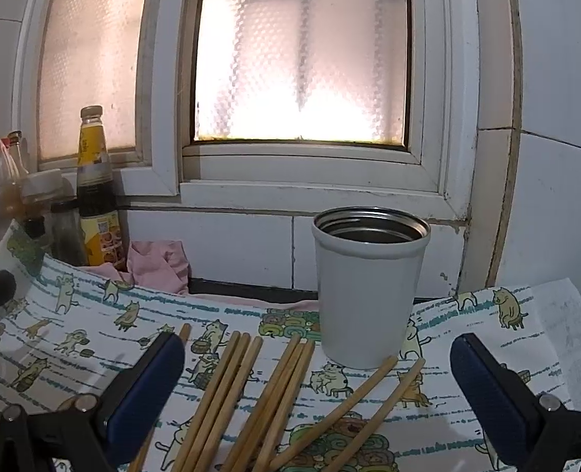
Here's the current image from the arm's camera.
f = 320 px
* **pixel (121, 401) depth estimate:** 6.3 centimetres
* **farther from camera (the upright white metal cup seen at (367, 293) vs pixel (240, 438)):** The upright white metal cup seen at (367, 293)
* **measured depth of pixel (127, 470):** 13.4 centimetres
* **depth of pixel (179, 19):** 31.2 centimetres
* **farther target (pixel (189, 281), pixel (539, 40)):** Pixel (189, 281)
* **camera-to-pixel (500, 171) distance:** 23.0 centimetres
* **est. distance pixel (539, 40) to the upright white metal cup seen at (367, 293):** 26.7 centimetres
